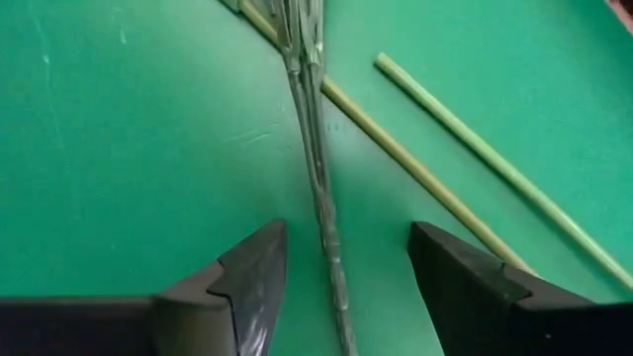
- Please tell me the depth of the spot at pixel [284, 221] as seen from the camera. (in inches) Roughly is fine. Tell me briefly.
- The spot at pixel [284, 221] sits 4 inches from the camera.
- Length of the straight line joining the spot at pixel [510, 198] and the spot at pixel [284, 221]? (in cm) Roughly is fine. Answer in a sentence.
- As the crow flies, the spot at pixel [510, 198] to the spot at pixel [284, 221] is 7 centimeters.
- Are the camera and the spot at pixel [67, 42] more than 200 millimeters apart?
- no
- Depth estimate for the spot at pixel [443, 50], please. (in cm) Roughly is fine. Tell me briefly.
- The depth of the spot at pixel [443, 50] is 10 centimeters.
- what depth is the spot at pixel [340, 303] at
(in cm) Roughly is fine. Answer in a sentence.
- Along the camera's viewing axis, the spot at pixel [340, 303] is 10 centimeters out.
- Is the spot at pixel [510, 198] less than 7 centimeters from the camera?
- no
